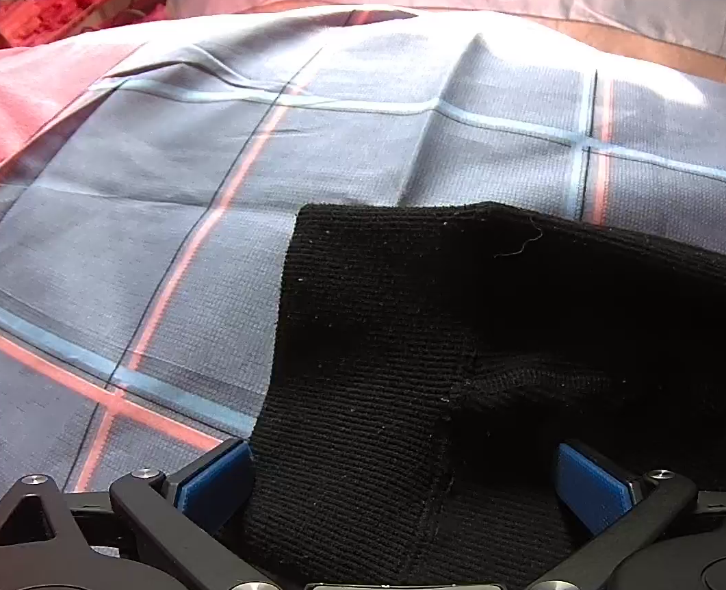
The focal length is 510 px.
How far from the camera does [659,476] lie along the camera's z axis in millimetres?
93

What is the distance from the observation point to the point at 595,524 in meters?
0.105

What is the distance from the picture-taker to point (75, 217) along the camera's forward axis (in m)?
0.229

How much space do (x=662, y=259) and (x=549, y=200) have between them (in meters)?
0.062

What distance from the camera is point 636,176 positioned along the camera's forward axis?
7.57 inches

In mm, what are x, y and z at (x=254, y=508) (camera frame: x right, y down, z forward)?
(-33, 62, 140)

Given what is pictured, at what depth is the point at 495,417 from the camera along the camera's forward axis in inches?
5.66

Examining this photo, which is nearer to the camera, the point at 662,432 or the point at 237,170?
the point at 662,432

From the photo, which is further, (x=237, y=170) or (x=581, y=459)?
(x=237, y=170)

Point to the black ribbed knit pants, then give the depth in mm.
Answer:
(522, 352), 150 mm

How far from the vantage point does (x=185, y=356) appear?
18.5 cm

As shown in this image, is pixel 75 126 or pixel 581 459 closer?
pixel 581 459

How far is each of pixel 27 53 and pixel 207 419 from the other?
1.282 feet

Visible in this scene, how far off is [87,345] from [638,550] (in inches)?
8.13

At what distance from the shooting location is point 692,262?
0.443 feet

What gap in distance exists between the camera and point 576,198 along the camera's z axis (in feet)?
0.621

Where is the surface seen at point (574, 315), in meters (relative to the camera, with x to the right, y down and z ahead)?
(0.065, 0.006, 0.148)

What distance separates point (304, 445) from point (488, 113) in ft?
0.551
